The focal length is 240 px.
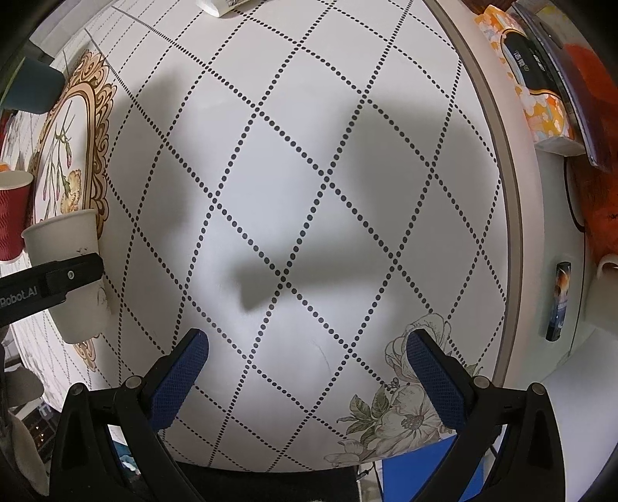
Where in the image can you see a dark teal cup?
(31,90)

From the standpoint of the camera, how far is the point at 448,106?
4.64 inches

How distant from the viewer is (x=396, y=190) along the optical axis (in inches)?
5.13

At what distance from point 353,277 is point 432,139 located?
10.4 cm

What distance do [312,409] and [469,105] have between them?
0.258 metres

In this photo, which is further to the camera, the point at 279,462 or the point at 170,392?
the point at 279,462

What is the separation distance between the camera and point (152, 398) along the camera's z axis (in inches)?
2.24

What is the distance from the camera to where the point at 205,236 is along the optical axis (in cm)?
13.3

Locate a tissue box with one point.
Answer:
[529,77]

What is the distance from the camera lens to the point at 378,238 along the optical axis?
13.5 cm

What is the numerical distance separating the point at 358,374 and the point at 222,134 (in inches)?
7.10

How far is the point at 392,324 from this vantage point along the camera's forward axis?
146 mm

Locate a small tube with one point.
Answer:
(558, 301)

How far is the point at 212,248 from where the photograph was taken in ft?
0.439

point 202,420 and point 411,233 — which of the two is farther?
point 202,420

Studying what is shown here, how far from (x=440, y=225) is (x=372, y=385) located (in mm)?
122

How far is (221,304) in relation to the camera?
0.461 ft

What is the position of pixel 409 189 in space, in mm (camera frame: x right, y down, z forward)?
(61, -43, 130)

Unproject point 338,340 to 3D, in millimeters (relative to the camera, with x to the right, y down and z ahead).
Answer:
(20, 51, 146)

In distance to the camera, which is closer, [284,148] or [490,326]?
[284,148]
